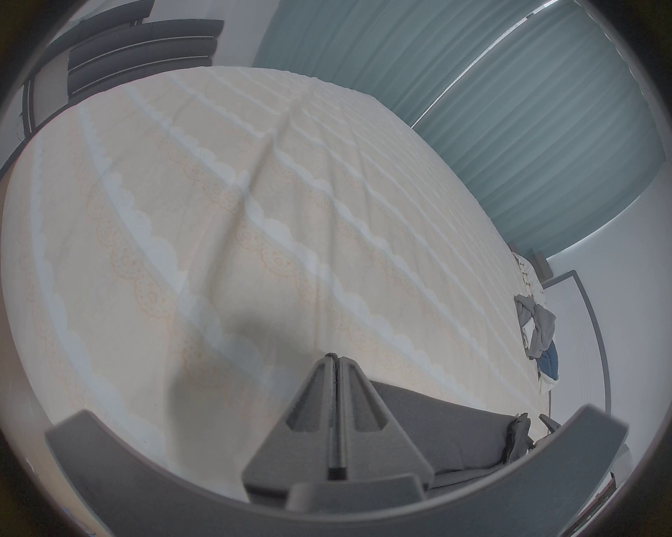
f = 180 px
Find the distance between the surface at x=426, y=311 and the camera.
It's roughly 0.180 meters from the lens.
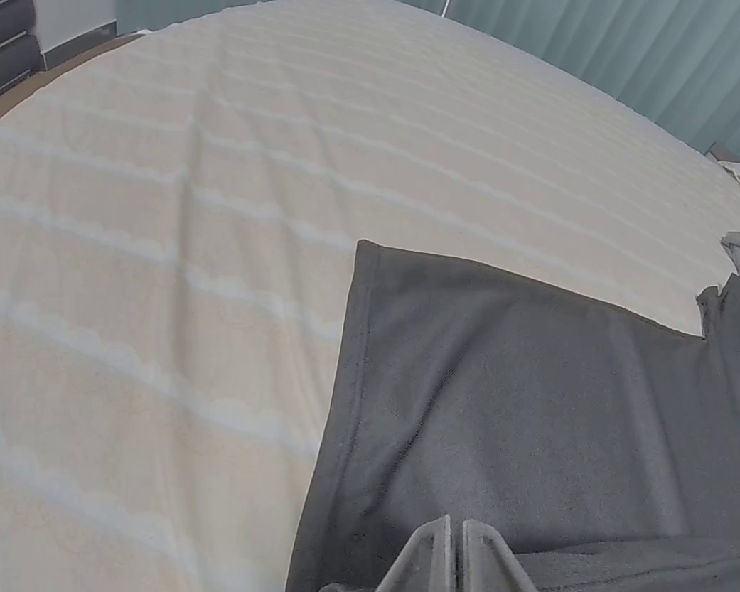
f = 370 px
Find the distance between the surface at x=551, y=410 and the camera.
It's roughly 0.222 meters from the lens.
